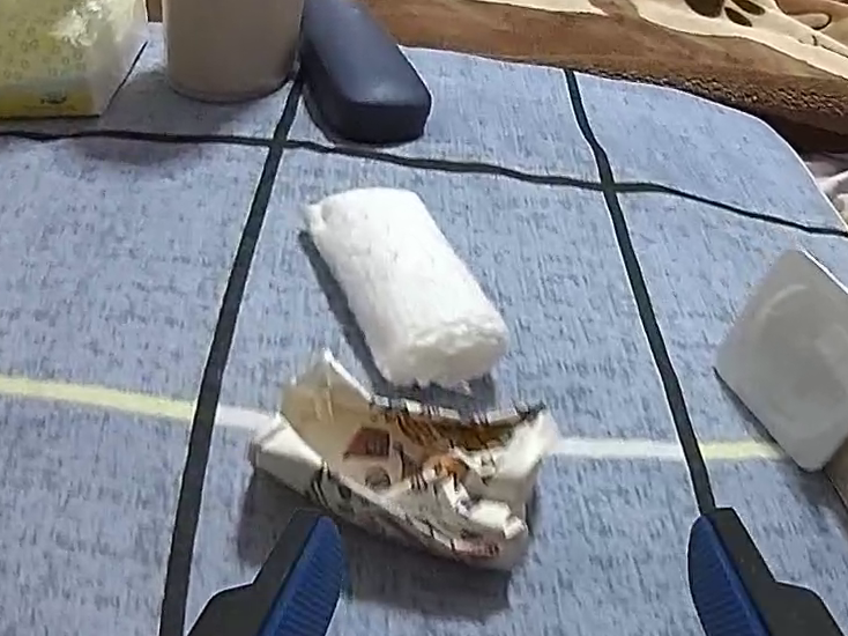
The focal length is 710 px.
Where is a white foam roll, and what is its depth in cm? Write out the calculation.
Location: (407, 289)
Edges: (351, 315), (460, 257)
Size in pixels = √((460 - 351)² + (315 - 257)²) = 123 px
True size ≈ 4.4 cm
Distance from the camera = focal length × true size / size in pixels = 710 × 4.4 / 123 = 25.4 cm
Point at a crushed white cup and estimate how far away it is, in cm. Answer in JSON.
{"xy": [811, 359], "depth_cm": 24.0}
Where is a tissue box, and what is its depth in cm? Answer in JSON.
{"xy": [14, 52], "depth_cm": 26.4}
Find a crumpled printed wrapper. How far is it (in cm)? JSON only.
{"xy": [413, 468], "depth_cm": 19.2}
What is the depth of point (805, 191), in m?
0.413
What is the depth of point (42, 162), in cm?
26.9
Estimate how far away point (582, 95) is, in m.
0.425
